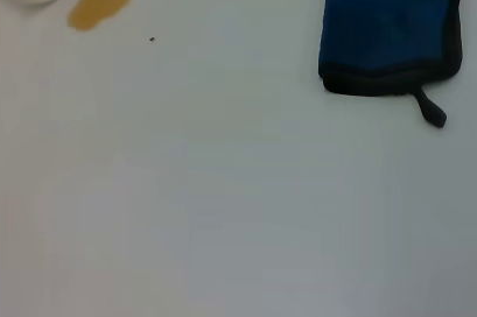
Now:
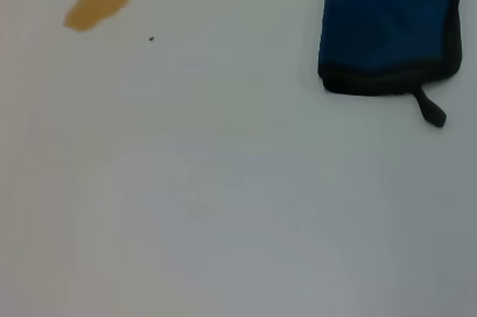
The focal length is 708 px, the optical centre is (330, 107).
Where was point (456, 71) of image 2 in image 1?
[457, 72]
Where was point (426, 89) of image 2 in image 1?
[426, 89]
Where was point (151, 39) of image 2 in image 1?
[151, 39]
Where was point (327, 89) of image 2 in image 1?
[327, 89]
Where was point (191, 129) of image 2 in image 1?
[192, 130]
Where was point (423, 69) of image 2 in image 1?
[424, 69]
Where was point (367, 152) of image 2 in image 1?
[368, 152]
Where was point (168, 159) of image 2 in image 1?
[169, 159]
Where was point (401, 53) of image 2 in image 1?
[402, 53]
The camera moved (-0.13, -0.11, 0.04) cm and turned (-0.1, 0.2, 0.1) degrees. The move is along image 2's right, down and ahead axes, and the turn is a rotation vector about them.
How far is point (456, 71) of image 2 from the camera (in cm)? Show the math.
Match in image 1: (457, 72)
Lens distortion: small
With the camera's turn undone = (457, 72) rotated by (0.1, -0.2, -0.1) degrees = (454, 71)
Shift in x = 454 - 456 = -2 px, too small to triangulate
Depth by eye ~ 57.4 cm
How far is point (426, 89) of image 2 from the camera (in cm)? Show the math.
Match in image 1: (426, 89)
Lens distortion: small
With the camera's turn undone = (426, 89) rotated by (0.1, -0.2, -0.1) degrees = (423, 88)
Shift in x = 423 - 426 = -3 px, too small to triangulate
Depth by eye ~ 56.8 cm
